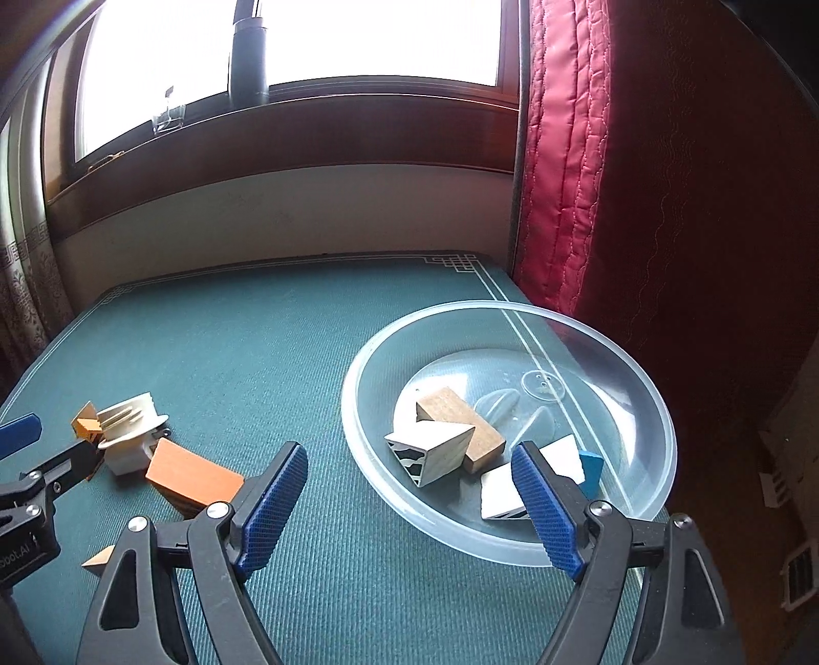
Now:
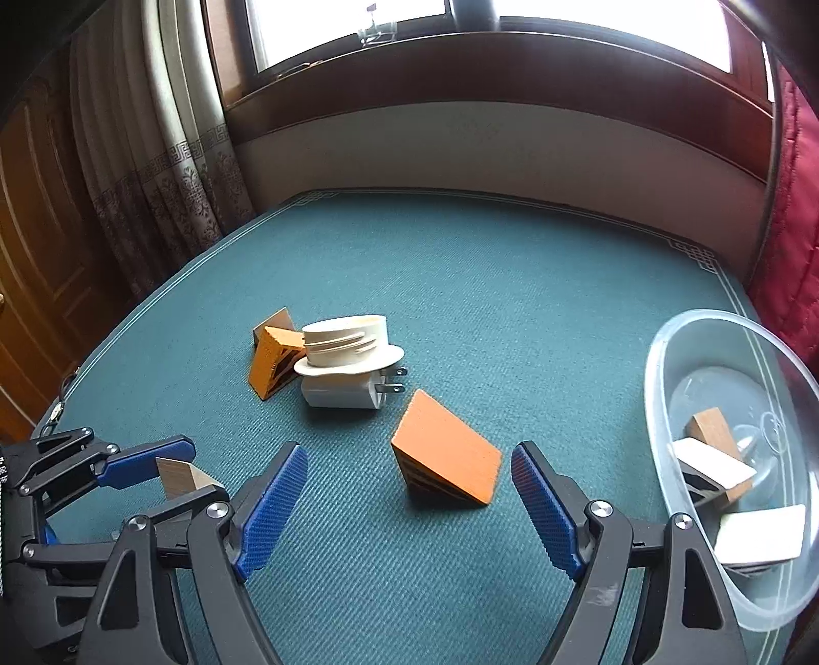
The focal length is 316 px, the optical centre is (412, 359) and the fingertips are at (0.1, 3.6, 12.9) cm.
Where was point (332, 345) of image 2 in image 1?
[113, 420]
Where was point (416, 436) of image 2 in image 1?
[166, 472]
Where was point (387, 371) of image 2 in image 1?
[156, 434]
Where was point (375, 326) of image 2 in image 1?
[141, 400]
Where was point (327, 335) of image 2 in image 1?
[109, 413]
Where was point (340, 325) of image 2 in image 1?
[119, 405]
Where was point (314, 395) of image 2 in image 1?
[116, 466]
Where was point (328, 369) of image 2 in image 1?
[114, 440]
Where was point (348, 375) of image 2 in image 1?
[126, 441]
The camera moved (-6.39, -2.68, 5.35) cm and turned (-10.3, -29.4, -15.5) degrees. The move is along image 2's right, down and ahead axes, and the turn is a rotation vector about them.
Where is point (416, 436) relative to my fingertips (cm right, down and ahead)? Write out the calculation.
In image 1: (166, 472)
Lens distortion: too large to triangulate
Depth ~ 12.4 cm
Right of the camera = (x - centre x) * depth / focal length = (416 - 412) * 12.4 / 316 = 0.2 cm
Down from the camera = (y - centre y) * depth / focal length = (436 - 359) * 12.4 / 316 = 3.0 cm
Offset = (right, down, depth) - fingertips = (0.2, 3.0, 12.4) - (0.1, 3.6, 12.9) = (0.1, -0.6, -0.5) cm
Would closing now pinch that exact spot? yes
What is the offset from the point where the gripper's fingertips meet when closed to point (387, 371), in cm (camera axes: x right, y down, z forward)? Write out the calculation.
In image 1: (156, 434)
Lens distortion: large, but it mostly cancels out here
Corrected for the turn = (156, 434) rotated by (10.3, 29.4, 15.5) degrees = (357, 330)
Shift in y = 330 - 371 = -41 px
Pixels from centre = 330 - 359 = -29 px
Depth = (focal length * move down - pixels from centre * move ahead) / shift = (316 * (-2.68) - (-29) * 5.35) / (-41) = (-846.88 - (-155.15)) / (-41) = -691.73 / (-41) = 16.9 cm
Right of the camera = (x - centre x) * depth / focal length = (387 - 412) * 16.9 / 316 = -1.3 cm
Down from the camera = (y - centre y) * depth / focal length = (371 - 359) * 16.9 / 316 = 0.6 cm
Offset = (right, down, depth) - fingertips = (-1.3, 0.6, 16.9) - (0.1, 3.6, 12.9) = (-1.4, -3.0, 4.0) cm
Would closing now pinch that exact spot? no
